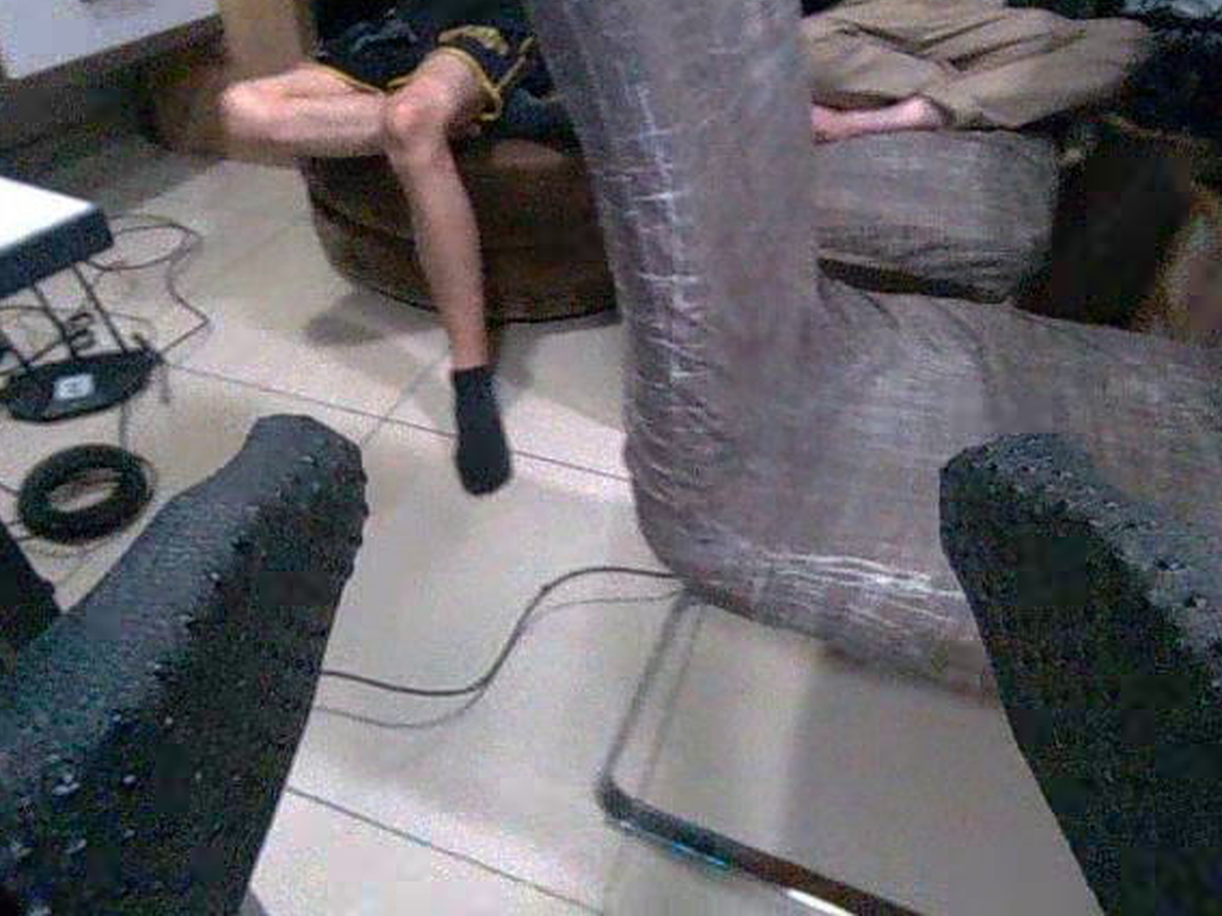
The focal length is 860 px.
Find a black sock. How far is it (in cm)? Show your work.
Location: (481, 453)
Opposite edges: (467, 369), (488, 492)
Apparent span = sqrt((488 - 467)^2 + (492 - 369)^2) = 125 px
True span ≈ 19.3 cm
Distance from the camera = focal length * true span / apparent span = 860 * 19.3 / 125 = 132.8 cm
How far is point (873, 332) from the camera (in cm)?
81.0
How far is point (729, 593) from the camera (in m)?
0.607
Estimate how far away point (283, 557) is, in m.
0.079
